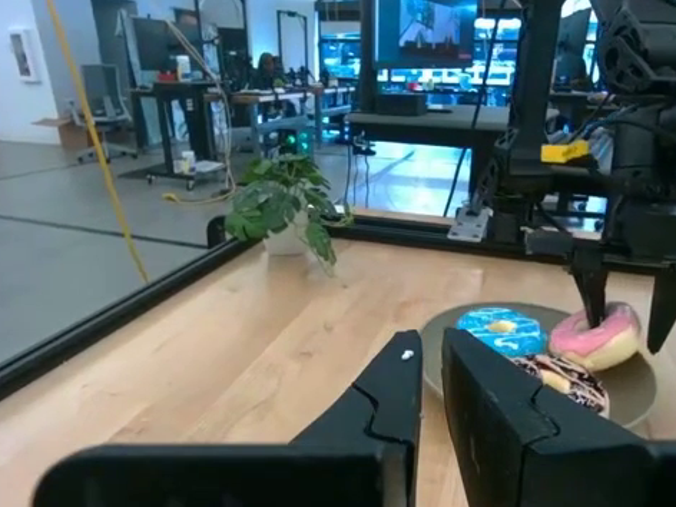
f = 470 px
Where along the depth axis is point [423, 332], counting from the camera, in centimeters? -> Depth: 44.7 centimeters.
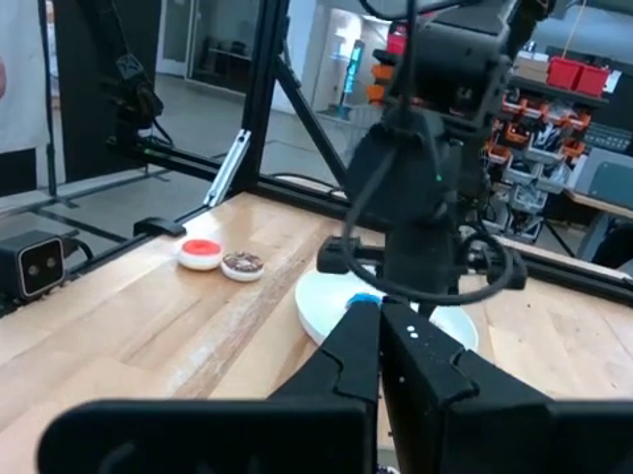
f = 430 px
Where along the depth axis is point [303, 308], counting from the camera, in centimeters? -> Depth: 42.6 centimeters.
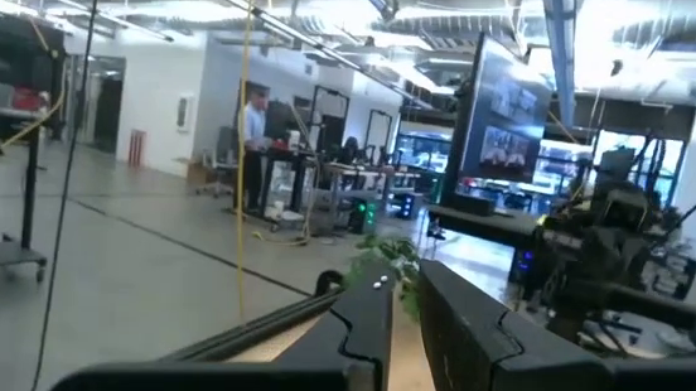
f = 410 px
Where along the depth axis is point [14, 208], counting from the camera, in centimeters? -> Depth: 356.4 centimeters.
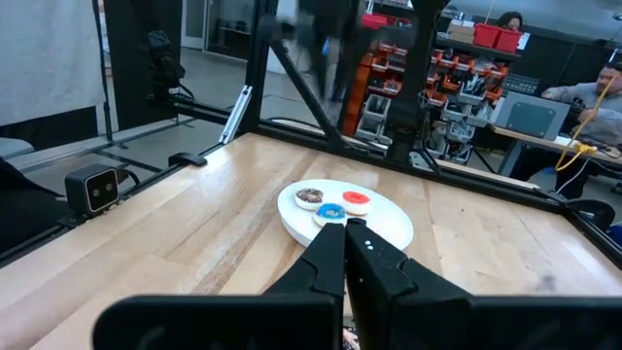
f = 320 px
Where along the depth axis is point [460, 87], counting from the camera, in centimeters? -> Depth: 201.2 centimeters.
